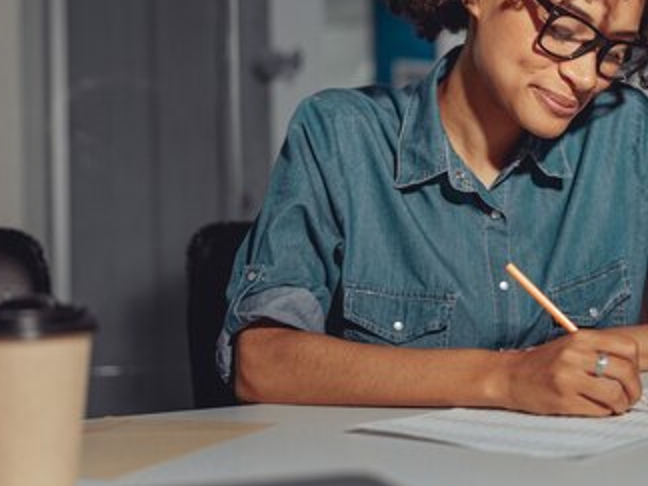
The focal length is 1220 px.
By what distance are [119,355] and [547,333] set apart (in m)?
1.85

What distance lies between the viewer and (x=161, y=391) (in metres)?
3.19

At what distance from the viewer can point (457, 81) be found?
1.57 meters

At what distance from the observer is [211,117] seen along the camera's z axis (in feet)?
10.7

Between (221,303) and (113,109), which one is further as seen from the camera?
(113,109)

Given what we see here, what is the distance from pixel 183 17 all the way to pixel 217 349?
1.99 m

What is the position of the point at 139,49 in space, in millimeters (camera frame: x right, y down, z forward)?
(-474, -500, 3175)

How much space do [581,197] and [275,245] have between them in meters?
0.40

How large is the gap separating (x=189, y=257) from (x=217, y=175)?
1.79 m

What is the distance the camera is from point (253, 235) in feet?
4.65

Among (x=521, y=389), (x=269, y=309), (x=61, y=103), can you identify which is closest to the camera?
(x=521, y=389)

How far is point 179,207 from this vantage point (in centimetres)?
326

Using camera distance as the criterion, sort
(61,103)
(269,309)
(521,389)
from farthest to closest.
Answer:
(61,103) → (269,309) → (521,389)

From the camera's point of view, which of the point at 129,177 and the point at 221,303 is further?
the point at 129,177

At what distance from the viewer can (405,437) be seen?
0.95m

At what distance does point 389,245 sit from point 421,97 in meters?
0.21

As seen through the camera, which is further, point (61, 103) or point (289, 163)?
point (61, 103)

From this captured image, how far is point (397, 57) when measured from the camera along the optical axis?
8656mm

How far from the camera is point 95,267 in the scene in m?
3.14

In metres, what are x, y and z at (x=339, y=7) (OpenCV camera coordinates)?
(0.11, -1.80, 9.27)

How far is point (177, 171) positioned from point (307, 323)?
200 cm

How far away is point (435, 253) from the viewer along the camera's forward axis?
57.1 inches

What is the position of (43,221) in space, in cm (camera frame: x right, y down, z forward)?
(-69, -6, 307)
